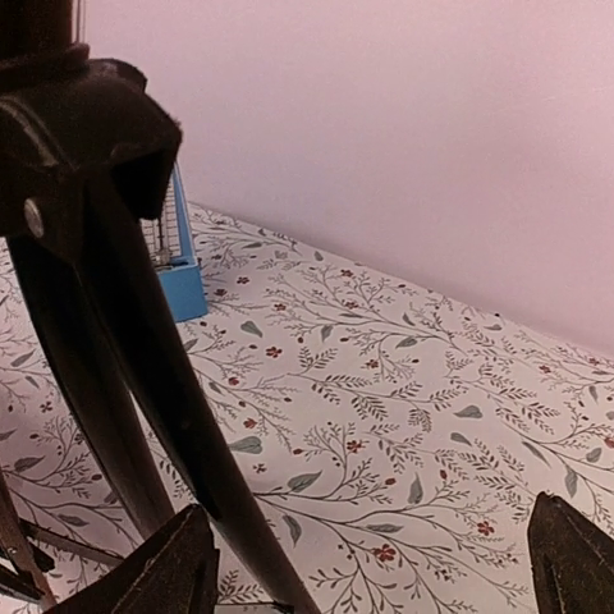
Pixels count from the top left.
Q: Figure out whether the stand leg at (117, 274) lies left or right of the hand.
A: Left, that's it.
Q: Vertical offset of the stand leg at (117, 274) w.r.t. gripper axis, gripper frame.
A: Estimate: 0.065 meters up.
